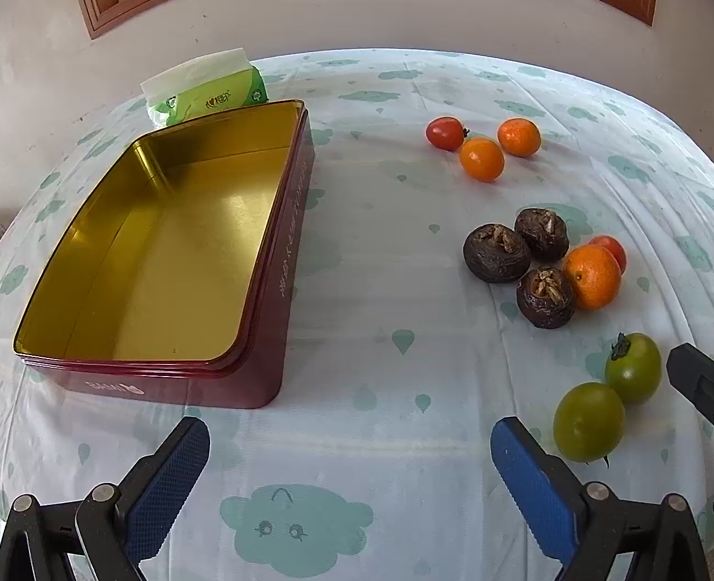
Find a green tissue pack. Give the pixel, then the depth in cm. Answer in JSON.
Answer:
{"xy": [206, 92], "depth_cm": 31.0}

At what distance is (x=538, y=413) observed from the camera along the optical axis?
0.463 feet

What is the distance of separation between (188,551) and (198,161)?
0.303 m

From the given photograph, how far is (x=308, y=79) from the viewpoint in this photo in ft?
1.370

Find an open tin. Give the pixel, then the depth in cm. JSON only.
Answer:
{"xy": [160, 256], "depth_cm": 22.0}

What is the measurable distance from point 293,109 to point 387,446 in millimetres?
251

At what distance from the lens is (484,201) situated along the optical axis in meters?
0.231

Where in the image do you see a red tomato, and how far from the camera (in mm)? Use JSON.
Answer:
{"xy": [445, 132], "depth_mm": 259}

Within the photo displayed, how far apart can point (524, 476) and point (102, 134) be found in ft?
2.365

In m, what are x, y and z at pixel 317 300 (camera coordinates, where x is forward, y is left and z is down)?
(0.188, 0.022, 0.006)

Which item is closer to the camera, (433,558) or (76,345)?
(433,558)

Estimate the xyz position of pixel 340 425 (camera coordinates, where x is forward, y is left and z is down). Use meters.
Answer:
(0.146, 0.008, 0.061)

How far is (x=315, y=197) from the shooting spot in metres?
0.243

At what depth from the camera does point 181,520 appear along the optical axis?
117mm

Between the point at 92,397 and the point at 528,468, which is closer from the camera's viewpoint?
the point at 528,468

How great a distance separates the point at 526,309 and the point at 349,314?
9.7cm

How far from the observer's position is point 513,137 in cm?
25.5

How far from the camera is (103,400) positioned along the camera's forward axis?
0.506 ft

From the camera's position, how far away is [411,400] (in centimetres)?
15.1

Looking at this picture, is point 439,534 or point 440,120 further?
point 440,120
